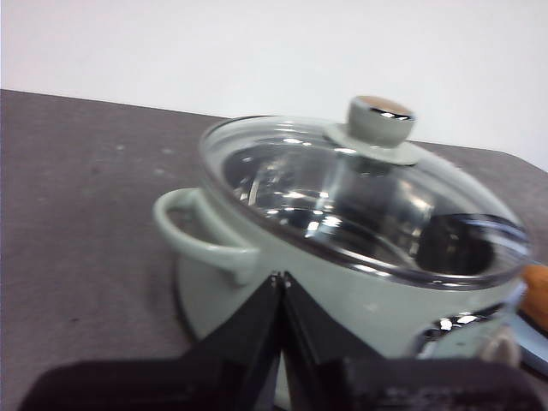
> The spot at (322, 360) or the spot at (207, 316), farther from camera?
spot at (207, 316)
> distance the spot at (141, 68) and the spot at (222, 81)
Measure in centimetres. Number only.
14.8
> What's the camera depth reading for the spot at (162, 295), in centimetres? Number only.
33.3
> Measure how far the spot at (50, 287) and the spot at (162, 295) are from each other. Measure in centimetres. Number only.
8.7
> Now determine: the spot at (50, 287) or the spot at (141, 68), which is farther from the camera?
spot at (141, 68)
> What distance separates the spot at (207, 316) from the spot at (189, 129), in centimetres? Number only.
48.2
